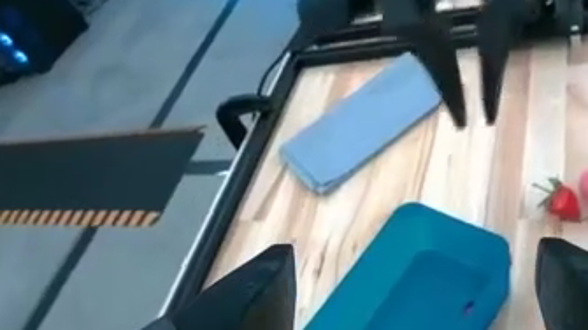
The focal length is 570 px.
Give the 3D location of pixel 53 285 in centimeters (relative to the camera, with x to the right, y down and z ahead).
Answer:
(-86.8, 43.9, 217.9)

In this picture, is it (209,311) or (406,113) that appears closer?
(209,311)

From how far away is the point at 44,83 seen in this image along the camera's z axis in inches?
134.84

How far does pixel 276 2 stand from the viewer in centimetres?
294.7

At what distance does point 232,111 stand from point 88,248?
1578mm

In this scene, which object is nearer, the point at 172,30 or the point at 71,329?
the point at 71,329

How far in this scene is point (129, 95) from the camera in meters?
2.918

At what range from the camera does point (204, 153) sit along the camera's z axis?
232.1cm

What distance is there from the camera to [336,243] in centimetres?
65.2

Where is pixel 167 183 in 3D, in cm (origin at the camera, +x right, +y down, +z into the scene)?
(-48.4, 7.2, 228.8)

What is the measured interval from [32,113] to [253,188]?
280.3cm

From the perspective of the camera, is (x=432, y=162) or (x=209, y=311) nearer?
(x=209, y=311)

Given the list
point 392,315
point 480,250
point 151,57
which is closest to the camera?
point 480,250

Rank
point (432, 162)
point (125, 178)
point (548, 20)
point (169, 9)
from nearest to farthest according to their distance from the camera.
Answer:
point (432, 162) → point (548, 20) → point (125, 178) → point (169, 9)

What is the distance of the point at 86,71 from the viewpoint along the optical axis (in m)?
3.311

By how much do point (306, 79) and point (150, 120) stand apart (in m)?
1.896

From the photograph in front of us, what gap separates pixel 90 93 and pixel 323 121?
2.563 m

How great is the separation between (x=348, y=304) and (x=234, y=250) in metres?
0.205

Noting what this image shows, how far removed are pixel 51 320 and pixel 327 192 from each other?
1.680 m

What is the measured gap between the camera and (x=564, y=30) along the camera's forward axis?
0.707 metres

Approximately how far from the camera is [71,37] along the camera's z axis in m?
3.677

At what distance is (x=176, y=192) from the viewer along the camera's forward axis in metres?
2.231

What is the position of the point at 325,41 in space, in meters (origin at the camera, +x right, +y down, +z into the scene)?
(0.053, -0.198, 0.914)
